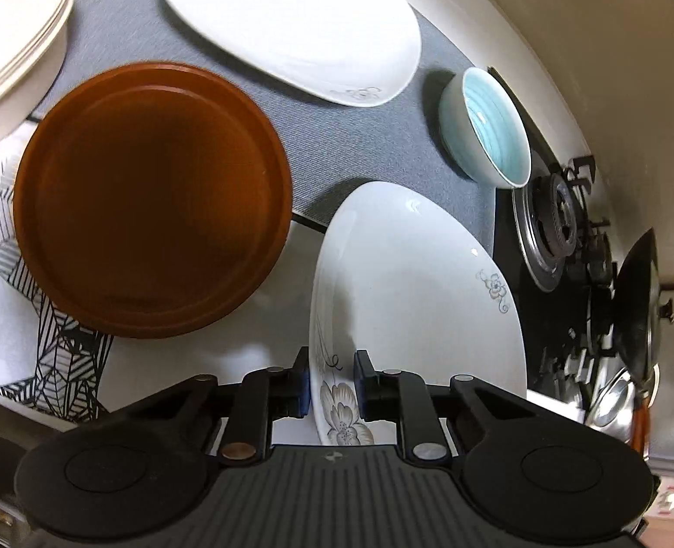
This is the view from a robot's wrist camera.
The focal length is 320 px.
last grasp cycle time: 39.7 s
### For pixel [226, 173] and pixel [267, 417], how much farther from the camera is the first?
~7.2 cm

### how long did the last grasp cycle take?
The last grasp cycle took 39.7 s.

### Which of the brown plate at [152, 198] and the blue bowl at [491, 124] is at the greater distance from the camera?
the blue bowl

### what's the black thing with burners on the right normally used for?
Cooking food

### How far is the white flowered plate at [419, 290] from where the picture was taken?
~19.3 cm

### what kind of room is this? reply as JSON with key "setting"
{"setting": "kitchen"}

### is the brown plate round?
Yes, the brown plate is round.

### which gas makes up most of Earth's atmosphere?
Nitrogen

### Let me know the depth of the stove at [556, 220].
~33.0 cm

